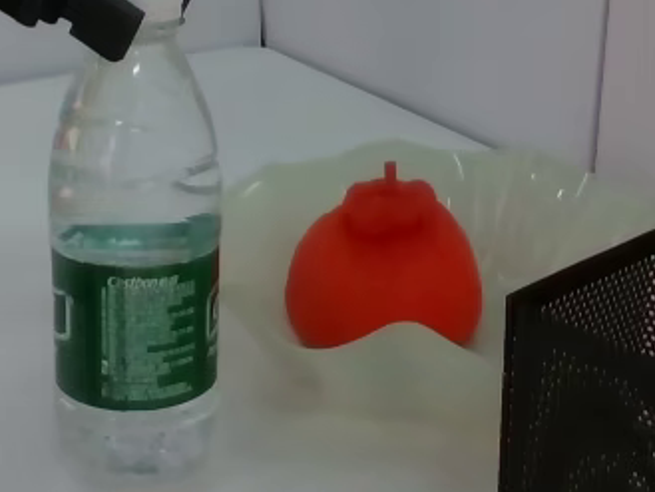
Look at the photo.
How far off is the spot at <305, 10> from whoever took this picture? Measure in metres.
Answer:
0.959
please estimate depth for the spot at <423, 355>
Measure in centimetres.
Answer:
43.3
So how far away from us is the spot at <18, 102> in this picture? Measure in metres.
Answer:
0.883
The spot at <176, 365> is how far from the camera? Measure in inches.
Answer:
15.9
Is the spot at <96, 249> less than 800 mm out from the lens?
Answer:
yes
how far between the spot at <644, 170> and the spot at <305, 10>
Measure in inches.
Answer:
14.6
